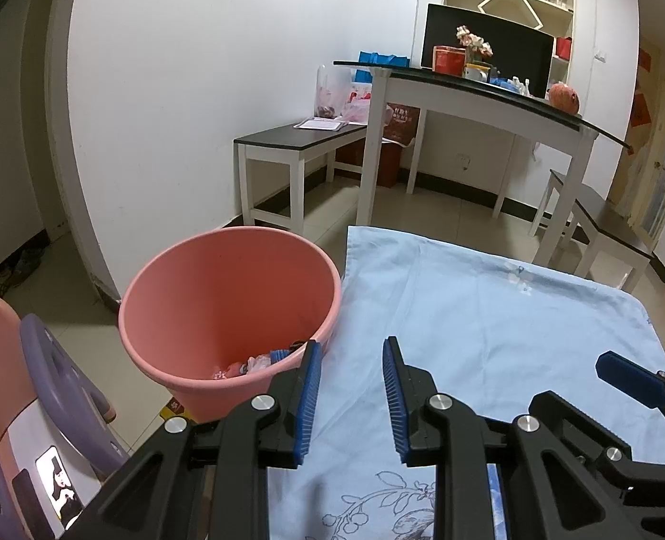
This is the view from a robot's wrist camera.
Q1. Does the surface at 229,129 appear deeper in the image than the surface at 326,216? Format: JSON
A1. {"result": false}

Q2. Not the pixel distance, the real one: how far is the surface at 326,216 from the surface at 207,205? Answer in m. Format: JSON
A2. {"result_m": 0.653}

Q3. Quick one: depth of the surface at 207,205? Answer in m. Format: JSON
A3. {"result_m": 1.025}

